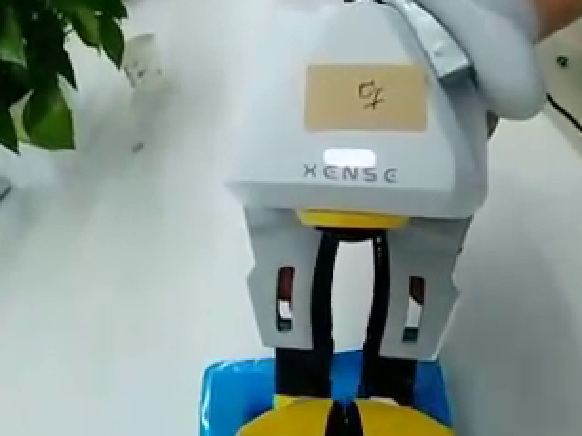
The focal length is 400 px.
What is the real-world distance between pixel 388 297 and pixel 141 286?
0.24m

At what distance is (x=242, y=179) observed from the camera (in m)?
0.09

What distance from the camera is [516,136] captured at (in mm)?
362

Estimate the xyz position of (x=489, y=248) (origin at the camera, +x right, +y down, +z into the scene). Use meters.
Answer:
(0.150, 0.023, 0.278)

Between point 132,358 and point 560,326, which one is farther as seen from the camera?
point 132,358

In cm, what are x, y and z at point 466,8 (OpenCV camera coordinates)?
(3.9, -4.8, 7.7)

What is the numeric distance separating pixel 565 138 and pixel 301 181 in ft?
1.30

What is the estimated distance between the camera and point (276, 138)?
88mm

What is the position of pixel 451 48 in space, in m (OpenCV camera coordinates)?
(0.037, -0.040, 0.083)

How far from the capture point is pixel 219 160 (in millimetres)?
418

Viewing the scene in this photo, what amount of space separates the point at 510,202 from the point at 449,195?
269 mm

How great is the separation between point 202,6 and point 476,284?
0.97 metres

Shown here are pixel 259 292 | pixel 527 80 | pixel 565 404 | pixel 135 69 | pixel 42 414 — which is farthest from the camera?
pixel 135 69

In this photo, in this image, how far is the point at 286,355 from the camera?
157mm

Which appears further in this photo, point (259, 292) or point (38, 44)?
point (38, 44)

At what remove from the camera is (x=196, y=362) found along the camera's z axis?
0.858 feet

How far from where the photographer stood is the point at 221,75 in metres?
0.57

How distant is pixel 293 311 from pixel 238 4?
0.90 metres

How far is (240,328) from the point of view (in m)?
0.28

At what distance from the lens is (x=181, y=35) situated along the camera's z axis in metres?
0.77

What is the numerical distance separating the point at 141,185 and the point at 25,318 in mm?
188

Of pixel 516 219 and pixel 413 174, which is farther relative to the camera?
pixel 516 219

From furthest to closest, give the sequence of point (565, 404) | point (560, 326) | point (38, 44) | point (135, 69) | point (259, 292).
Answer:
point (135, 69)
point (38, 44)
point (560, 326)
point (565, 404)
point (259, 292)
